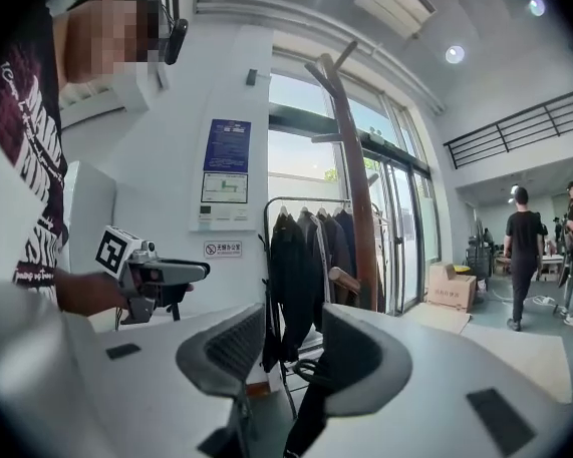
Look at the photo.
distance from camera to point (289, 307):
77.2 cm
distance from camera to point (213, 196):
90.8 cm
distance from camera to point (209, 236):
89.9 cm
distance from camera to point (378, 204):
182.4 cm
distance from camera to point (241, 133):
99.8 cm
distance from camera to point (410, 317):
159.2 cm
